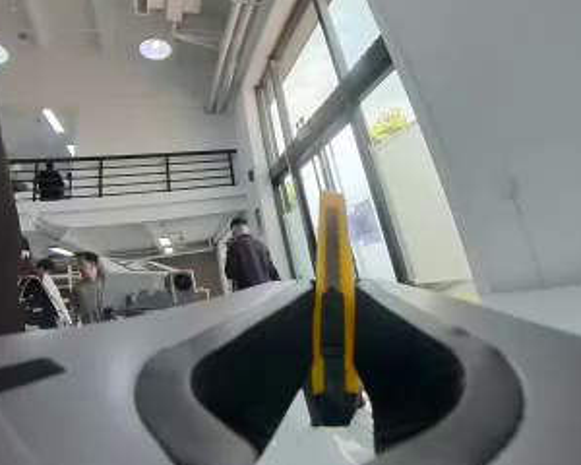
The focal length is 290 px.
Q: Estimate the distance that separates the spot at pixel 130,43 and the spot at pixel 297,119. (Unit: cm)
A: 445.0 centimetres
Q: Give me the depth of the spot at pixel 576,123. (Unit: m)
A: 0.849 metres
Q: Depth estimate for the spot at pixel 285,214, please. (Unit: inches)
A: 208.4 inches
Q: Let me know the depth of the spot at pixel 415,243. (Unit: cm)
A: 256.0 centimetres
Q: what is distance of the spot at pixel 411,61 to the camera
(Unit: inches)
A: 64.4 inches
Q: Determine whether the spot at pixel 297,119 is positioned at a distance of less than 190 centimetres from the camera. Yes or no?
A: No
